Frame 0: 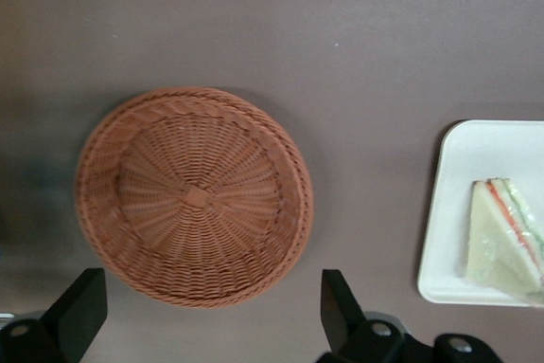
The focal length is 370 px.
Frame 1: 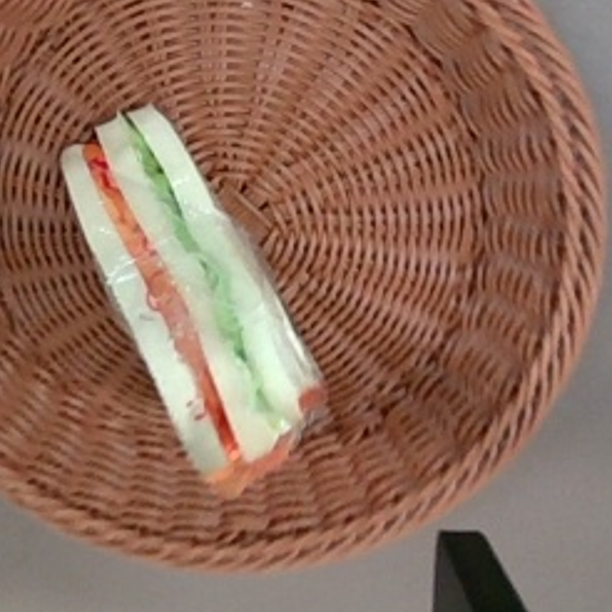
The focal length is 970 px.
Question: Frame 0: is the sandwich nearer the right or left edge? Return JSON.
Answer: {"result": "right"}

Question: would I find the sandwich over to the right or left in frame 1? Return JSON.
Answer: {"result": "left"}

